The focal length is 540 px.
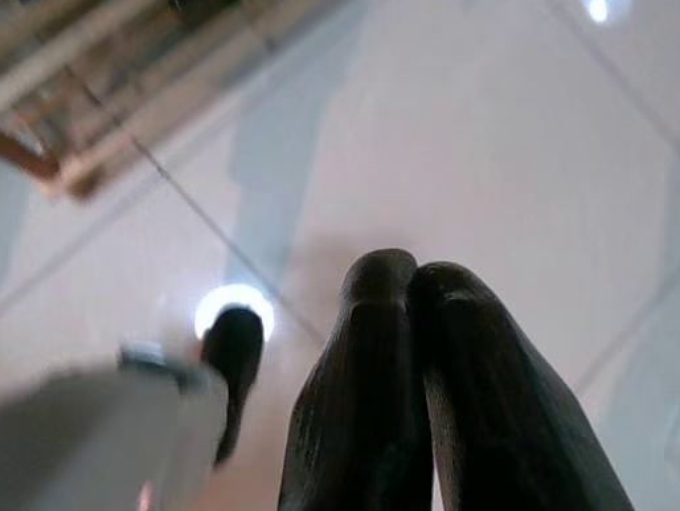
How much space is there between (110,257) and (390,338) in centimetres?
66.7

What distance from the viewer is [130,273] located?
672mm

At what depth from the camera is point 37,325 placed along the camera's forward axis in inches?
26.03

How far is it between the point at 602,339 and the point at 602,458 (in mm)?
733

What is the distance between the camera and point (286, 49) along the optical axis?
69.1cm

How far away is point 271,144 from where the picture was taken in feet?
2.266

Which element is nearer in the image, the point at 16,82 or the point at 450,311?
the point at 450,311

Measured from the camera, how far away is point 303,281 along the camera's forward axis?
0.692 meters

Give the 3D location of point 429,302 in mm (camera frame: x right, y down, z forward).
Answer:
(13, 7, 80)

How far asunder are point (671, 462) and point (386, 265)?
2.548 ft

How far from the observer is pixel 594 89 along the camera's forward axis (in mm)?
767

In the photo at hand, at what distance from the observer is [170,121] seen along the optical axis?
67.4 cm

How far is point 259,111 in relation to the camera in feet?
2.258

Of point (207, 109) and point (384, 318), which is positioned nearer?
point (384, 318)

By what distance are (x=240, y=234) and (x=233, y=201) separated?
1.68 inches

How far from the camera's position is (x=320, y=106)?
0.698 metres

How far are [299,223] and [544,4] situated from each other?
1.582ft

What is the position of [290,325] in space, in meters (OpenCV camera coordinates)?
(-0.062, 0.088, 0.687)

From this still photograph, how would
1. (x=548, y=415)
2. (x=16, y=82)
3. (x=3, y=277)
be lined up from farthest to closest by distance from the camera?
1. (x=3, y=277)
2. (x=16, y=82)
3. (x=548, y=415)

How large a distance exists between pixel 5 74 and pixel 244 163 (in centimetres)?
33.3

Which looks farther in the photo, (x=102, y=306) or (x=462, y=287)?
(x=102, y=306)

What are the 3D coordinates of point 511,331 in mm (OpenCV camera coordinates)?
(23, 10, 71)

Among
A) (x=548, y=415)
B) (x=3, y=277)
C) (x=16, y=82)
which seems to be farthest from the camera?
(x=3, y=277)
